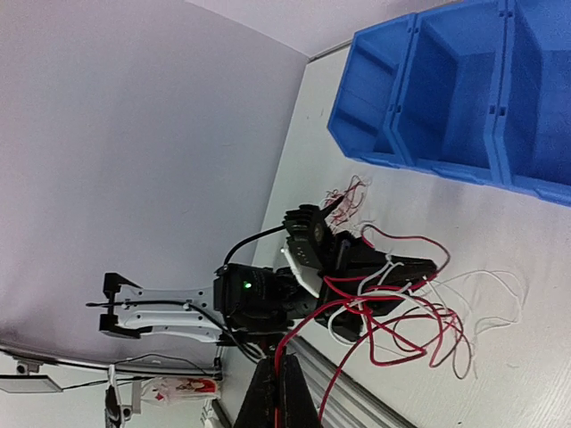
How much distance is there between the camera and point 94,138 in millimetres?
647

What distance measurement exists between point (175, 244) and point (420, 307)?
627 mm

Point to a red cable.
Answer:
(293, 332)

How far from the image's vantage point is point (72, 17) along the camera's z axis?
0.555 meters

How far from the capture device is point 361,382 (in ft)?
1.494

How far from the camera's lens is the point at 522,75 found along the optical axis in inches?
9.94

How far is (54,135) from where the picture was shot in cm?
59.6

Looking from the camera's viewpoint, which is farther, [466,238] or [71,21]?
[71,21]

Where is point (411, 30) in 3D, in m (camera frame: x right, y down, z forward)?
(0.196, -0.273, 0.370)

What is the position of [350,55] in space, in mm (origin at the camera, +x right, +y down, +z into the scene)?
(129, -290, 499)

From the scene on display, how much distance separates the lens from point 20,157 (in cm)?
55.6

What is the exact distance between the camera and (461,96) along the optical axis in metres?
0.401

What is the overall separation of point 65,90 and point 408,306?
866 millimetres

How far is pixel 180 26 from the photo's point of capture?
700 millimetres

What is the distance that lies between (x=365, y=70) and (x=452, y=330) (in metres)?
0.461

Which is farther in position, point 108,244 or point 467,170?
point 108,244

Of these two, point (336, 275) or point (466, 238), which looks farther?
point (466, 238)

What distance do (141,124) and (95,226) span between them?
0.283 metres
